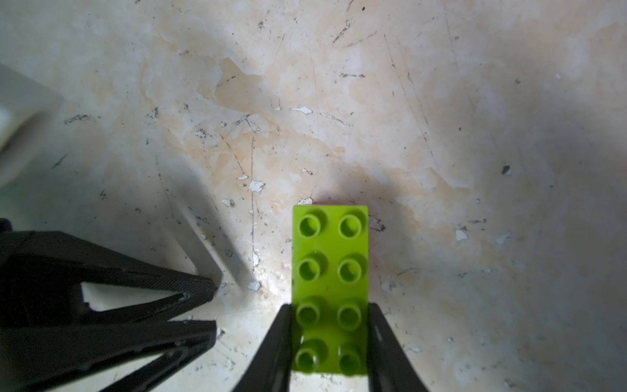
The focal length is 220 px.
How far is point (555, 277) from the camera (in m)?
0.116
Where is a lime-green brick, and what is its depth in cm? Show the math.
Pixel: (329, 229)
Opposite edges: (292, 290), (367, 290)
Size in pixels = 367 - 292 = 75 px
Physical size ≈ 2.8 cm
Depth = focal length · physical size / size in pixels = 220 · 2.8 / 75 = 8.2 cm
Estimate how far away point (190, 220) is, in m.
0.130
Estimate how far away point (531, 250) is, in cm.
11.7
